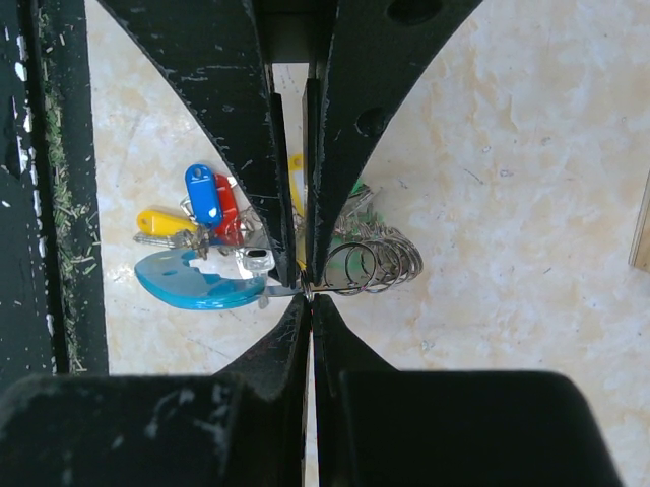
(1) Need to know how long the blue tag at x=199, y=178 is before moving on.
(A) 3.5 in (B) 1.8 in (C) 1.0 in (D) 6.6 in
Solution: B
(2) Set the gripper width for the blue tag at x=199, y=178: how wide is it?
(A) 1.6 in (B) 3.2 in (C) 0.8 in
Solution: C
